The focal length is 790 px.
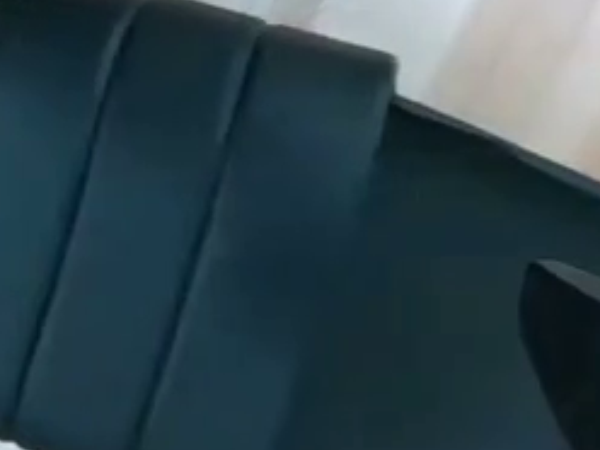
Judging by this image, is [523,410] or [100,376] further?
[523,410]

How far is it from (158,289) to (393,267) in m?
0.065

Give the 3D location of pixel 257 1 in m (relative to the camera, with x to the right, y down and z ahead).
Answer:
(-0.011, -0.057, 0.197)

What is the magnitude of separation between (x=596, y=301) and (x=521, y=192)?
106 mm

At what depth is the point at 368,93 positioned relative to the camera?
14.7cm

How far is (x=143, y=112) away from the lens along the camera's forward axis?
14.4 centimetres

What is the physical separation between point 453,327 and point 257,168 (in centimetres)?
7.7

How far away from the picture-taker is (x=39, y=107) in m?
0.142

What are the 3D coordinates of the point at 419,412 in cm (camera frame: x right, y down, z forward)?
(2.8, 4.5, 20.2)

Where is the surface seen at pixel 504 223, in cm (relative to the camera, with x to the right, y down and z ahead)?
(4.8, -0.1, 20.0)

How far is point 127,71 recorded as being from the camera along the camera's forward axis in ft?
0.469

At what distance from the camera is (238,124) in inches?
5.74

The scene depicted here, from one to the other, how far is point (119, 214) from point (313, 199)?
3.7cm

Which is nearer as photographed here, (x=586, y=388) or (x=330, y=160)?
(x=586, y=388)

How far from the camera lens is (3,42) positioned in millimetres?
141

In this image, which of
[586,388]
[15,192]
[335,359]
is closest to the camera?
[586,388]

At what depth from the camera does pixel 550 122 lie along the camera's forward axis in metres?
0.218

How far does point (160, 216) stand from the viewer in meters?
0.148

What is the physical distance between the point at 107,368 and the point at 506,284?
0.101m

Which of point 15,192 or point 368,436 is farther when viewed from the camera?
point 368,436

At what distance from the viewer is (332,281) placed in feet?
0.502

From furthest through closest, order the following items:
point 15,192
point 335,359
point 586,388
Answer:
point 335,359 → point 15,192 → point 586,388
